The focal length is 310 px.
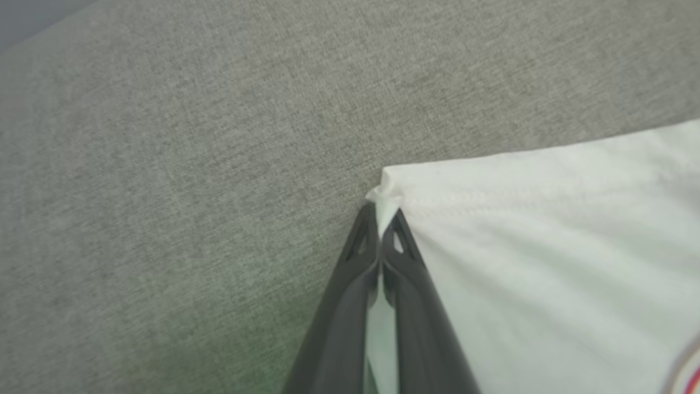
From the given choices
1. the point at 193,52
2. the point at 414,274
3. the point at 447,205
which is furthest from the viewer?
the point at 193,52

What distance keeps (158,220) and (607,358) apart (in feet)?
0.477

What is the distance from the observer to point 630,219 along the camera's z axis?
9.0 centimetres

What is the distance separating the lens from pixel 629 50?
101 mm

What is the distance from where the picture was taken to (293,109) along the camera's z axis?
0.107 m

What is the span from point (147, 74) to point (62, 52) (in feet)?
0.135

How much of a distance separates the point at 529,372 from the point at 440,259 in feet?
0.136

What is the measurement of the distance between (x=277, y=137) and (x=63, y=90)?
8.6 centimetres

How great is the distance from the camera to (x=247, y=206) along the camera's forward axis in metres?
0.102

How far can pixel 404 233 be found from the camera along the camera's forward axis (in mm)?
85

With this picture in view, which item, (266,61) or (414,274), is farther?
(266,61)

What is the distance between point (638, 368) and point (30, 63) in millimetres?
240

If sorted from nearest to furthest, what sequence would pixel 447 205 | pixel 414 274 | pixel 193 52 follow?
pixel 414 274
pixel 447 205
pixel 193 52

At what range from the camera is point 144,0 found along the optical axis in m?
0.123

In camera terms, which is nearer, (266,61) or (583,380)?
(583,380)

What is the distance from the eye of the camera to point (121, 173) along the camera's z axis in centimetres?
10.8

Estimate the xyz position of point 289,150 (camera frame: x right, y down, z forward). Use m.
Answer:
(-0.020, -0.016, 0.104)

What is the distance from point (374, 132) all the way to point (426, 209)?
3.1cm

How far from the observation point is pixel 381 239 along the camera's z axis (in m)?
0.084

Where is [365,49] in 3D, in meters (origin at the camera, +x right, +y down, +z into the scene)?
(0.005, -0.052, 0.108)

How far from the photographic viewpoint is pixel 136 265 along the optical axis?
103 mm

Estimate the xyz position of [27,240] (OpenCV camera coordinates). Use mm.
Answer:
(-110, 15, 107)
